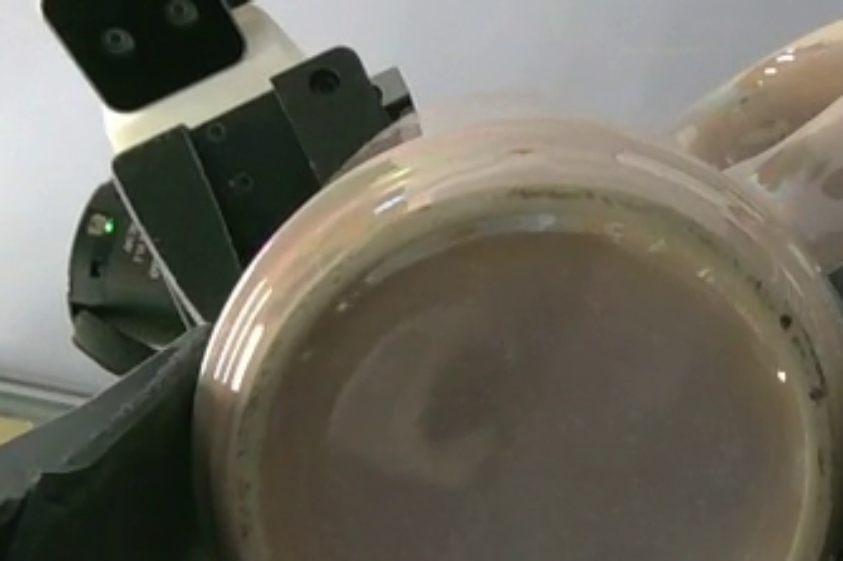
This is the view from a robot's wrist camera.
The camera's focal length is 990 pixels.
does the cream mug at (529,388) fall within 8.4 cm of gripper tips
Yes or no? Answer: yes
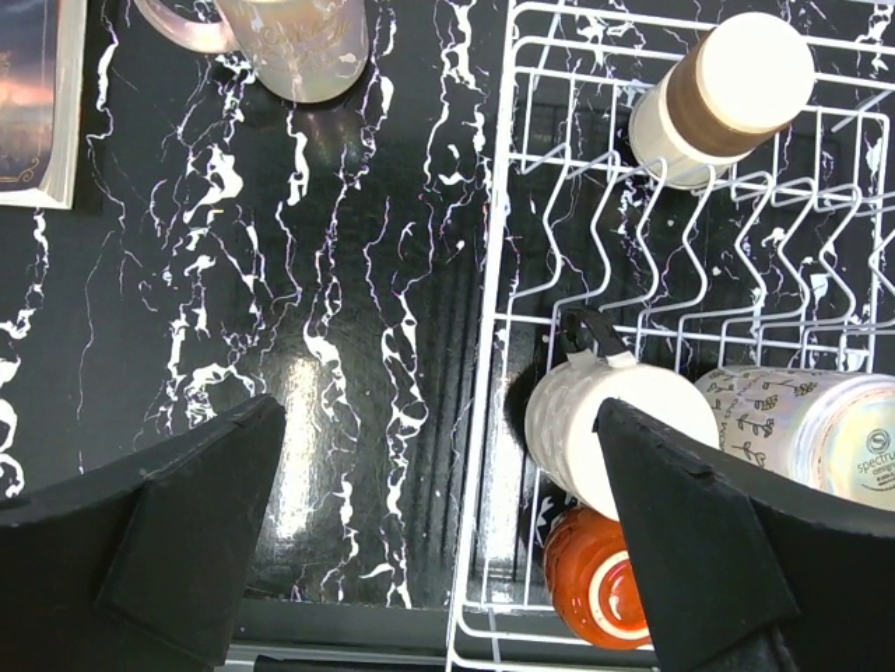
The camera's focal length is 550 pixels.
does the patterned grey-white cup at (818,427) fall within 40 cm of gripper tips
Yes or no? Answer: yes
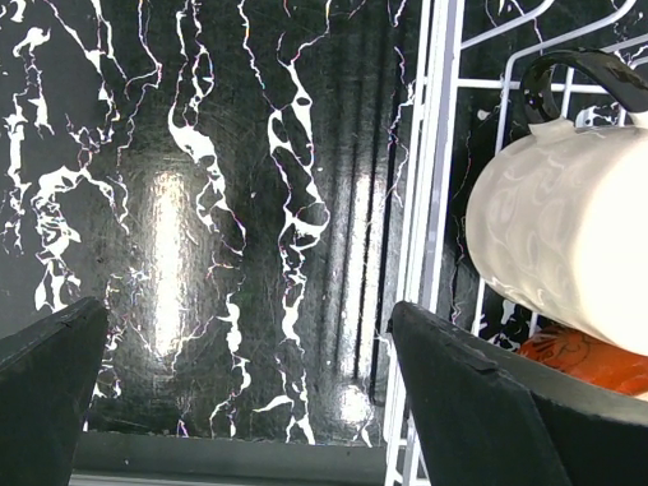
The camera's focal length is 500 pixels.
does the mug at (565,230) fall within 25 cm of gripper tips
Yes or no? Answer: yes
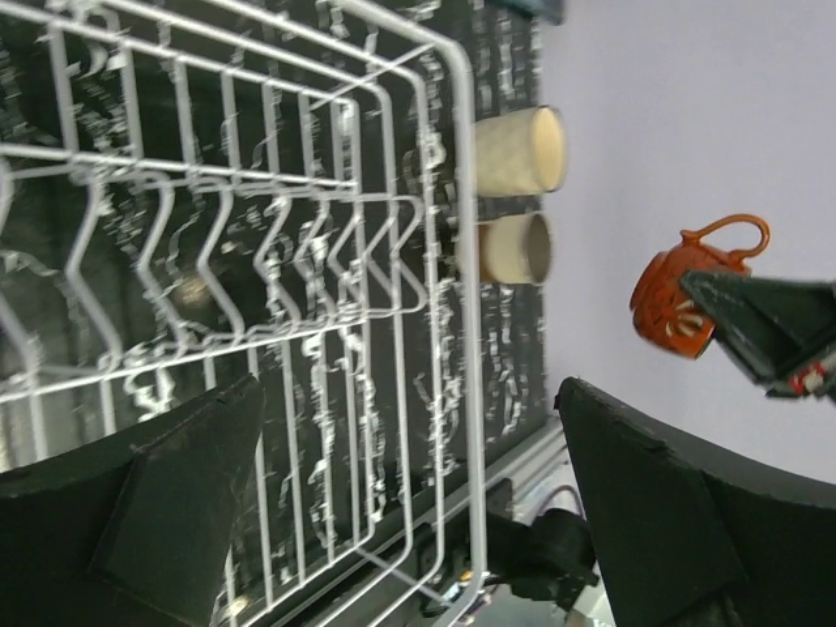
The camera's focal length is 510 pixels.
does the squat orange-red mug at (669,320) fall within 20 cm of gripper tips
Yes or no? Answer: no
